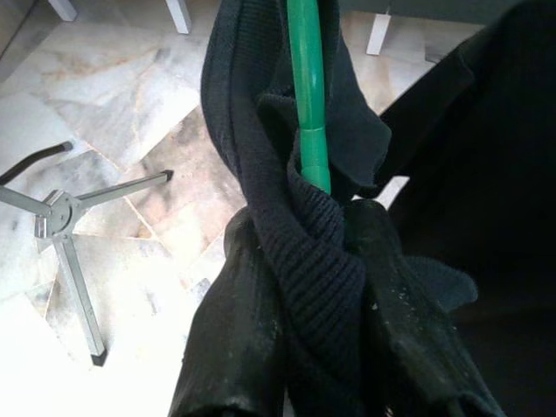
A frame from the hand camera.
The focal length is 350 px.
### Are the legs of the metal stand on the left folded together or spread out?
Spread out

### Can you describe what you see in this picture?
Two black gripper fingers hold dark ribbed fabric beside a green rod, above a marble-patterned floor with a metal stand's legs on the left and more black material on the right.

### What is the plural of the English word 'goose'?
The plural of 'goose' is 'geese'.

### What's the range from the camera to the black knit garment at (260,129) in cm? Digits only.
9.2

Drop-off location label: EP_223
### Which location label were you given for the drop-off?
EP_223

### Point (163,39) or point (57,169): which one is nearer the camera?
point (57,169)

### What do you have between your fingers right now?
I am holding a piece of black ribbed knit fabric.

